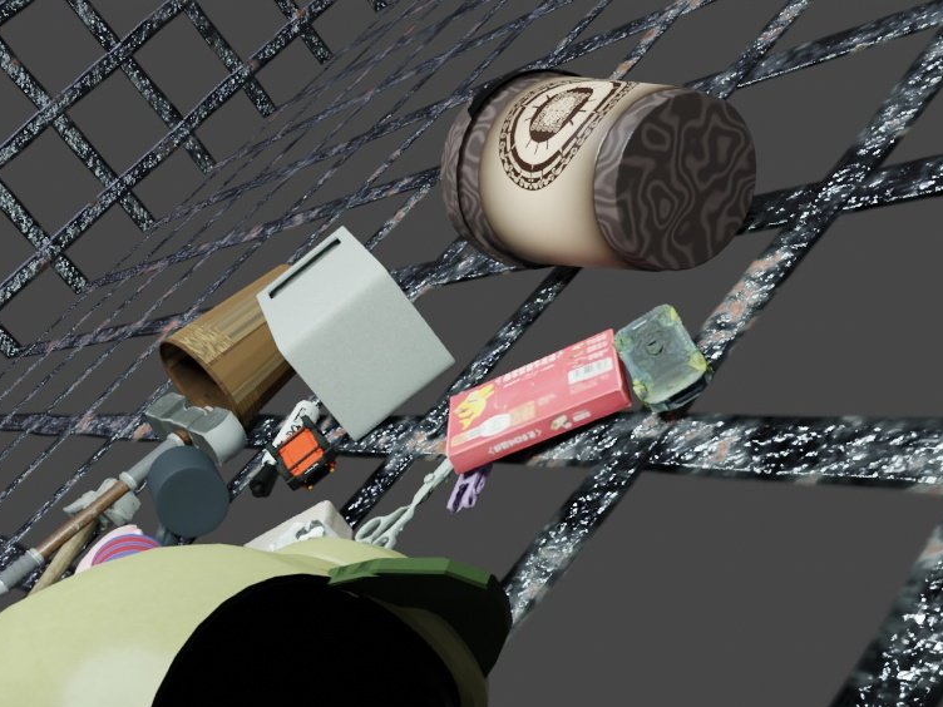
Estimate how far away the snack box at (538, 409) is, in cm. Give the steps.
Edges: (446, 437), (622, 366)
Actual size across the line of sight ≈ 13.8 cm
Size in the image = √((622 − 446)² + (437 − 366)²) = 190 px
Focal length ≈ 1150 px
Distance from the camera = focal length × actual size ÷ size in the image = 1150 × 13.8 ÷ 190 = 83.5 cm
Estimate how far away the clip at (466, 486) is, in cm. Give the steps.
Edges: (492, 464), (449, 511)
Actual size across the line of sight ≈ 4.6 cm
Size in the image = √((492 − 449)² + (511 − 464)²) = 64 px
Distance from the camera = focal length × actual size ÷ size in the image = 1150 × 4.6 ÷ 64 = 82.7 cm
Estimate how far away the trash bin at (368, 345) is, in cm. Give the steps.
Edges: (294, 263), (406, 401)
Actual size across the line of sight ≈ 17.2 cm
Size in the image = √((406 − 294)² + (401 − 263)²) = 178 px
Distance from the camera = focal length × actual size ÷ size in the image = 1150 × 17.2 ÷ 178 = 111.1 cm
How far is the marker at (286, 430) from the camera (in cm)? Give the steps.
Edges: (315, 401), (251, 492)
Actual size across the line of sight ≈ 10.8 cm
Size in the image = √((315 − 251)² + (492 − 401)²) = 111 px
Distance from the camera = focal length × actual size ÷ size in the image = 1150 × 10.8 ÷ 111 = 111.9 cm
